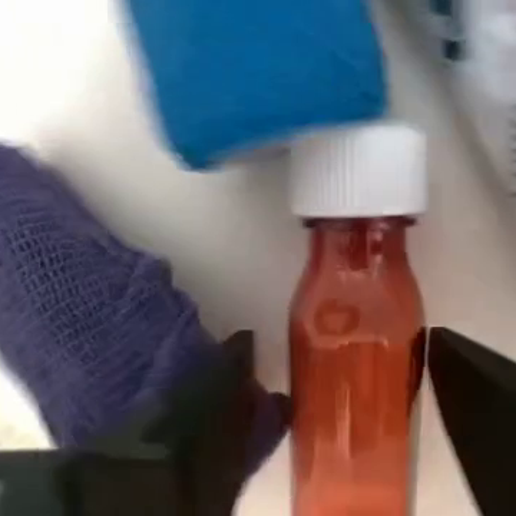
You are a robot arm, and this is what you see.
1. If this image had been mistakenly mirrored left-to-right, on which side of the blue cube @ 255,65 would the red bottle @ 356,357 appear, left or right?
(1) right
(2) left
2
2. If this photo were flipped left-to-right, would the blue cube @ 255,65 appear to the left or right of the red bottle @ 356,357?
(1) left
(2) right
2
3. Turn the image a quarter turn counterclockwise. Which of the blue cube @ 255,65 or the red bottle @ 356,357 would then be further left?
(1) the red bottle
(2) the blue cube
2
